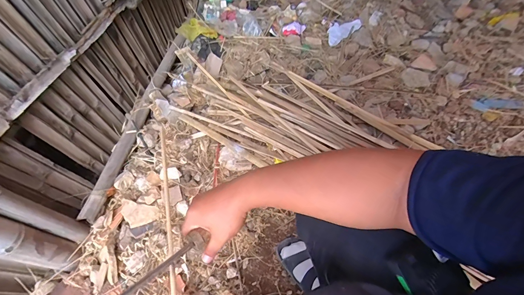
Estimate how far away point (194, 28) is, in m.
1.217
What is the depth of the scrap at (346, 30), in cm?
121.1
